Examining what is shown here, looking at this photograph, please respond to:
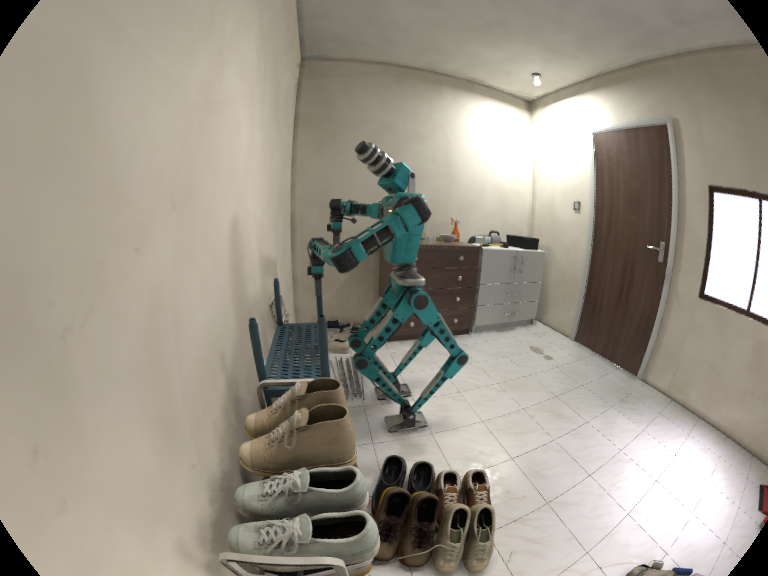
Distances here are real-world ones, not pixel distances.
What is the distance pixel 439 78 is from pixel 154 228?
2.843 metres

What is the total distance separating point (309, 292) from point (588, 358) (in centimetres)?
258.0

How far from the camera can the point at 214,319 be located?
0.588 m

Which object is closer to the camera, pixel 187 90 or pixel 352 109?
pixel 187 90

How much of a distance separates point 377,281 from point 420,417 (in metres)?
1.447

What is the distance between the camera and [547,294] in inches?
100.39

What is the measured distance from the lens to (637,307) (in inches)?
57.73

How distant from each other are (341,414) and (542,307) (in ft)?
9.107

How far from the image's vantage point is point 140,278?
0.289 m

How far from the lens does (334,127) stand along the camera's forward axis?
2.064m

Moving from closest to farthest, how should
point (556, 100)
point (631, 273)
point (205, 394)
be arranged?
point (205, 394), point (631, 273), point (556, 100)

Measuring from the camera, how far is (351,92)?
6.556 ft

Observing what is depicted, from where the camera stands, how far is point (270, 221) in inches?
52.72

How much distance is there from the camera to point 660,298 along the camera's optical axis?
125.0 centimetres

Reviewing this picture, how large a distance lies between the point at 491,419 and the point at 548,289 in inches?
72.99

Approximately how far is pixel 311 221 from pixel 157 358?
6.762 feet

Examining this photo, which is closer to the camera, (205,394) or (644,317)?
(205,394)

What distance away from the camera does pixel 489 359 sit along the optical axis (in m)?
1.940

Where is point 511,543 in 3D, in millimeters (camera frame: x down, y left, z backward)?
(907, -452, -573)

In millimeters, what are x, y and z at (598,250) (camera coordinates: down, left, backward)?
(-332, -1900, -1853)

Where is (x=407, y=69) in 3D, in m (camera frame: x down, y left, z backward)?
(-2.127, -0.229, -2.025)

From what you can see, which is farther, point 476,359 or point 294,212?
point 294,212

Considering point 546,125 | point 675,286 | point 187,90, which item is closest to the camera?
point 187,90
